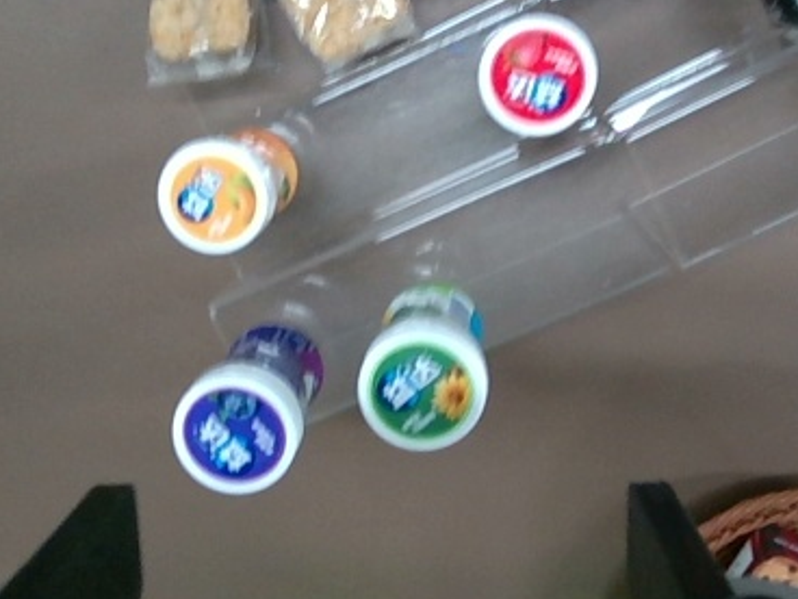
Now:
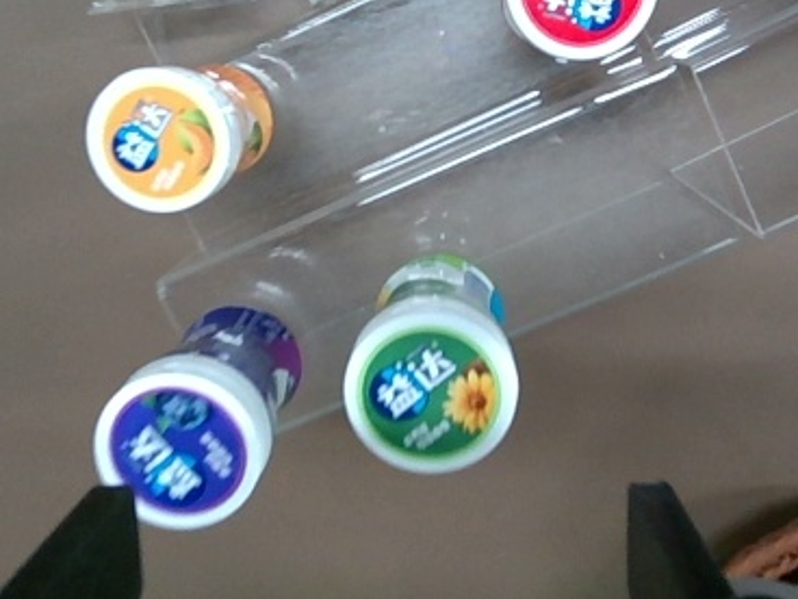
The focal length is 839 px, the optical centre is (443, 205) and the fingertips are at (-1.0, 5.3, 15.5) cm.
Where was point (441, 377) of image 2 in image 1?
[429, 379]
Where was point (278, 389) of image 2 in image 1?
[307, 389]
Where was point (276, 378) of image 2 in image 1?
[305, 381]
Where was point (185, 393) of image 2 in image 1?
[239, 392]
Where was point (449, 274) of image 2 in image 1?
[438, 301]
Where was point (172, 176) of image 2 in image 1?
[223, 226]
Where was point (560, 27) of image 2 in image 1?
[521, 111]
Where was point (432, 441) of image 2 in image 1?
[423, 427]
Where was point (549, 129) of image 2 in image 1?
[516, 185]
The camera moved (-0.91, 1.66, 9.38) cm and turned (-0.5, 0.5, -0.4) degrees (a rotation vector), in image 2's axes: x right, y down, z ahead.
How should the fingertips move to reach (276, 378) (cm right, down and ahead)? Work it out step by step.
In image 1: (305, 381)
Lens distortion: small, but the parallax is too slight for a reliable depth
Estimated depth ≈ 31.6 cm
Right of the camera = (x − centre x) × depth / focal length = (276 − 443) × 31.6 / 839 = -6.3 cm
Down from the camera = (y − centre y) × depth / focal length = (378 − 205) × 31.6 / 839 = 6.5 cm
Offset = (right, down, depth) − fingertips = (-6.3, 6.5, 31.6) − (-1.0, 5.3, 15.5) = (-5.3, 1.2, 16.1) cm
Would the fingertips close on that exact spot? no
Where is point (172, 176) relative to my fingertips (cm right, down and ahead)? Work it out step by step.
In image 1: (223, 226)
Lens distortion: small
With the camera's turn undone = (223, 226) rotated by (0.5, -0.5, 0.4) degrees = (215, 217)
Disparity in x = 215 − 172 = 43 px
Pixels from centre = 215 − 443 = -228 px
Depth = (focal length × move right − pixels from centre × move ahead) / disparity = (839 × (-0.91) − (-228) × 9.38) / 43 = (-763.49 − (-2138.64)) / 43 = 1375.15 / 43 = 32.0 cm
Right of the camera = (x − centre x) × depth / focal length = (172 − 443) × 32.0 / 839 = -10.3 cm
Down from the camera = (y − centre y) × depth / focal length = (176 − 205) × 32.0 / 839 = -1.1 cm
Offset = (right, down, depth) − fingertips = (-10.3, -1.1, 32.0) − (-1.0, 5.3, 15.5) = (-9.3, -6.4, 16.5) cm
Would the fingertips close on that exact spot? no
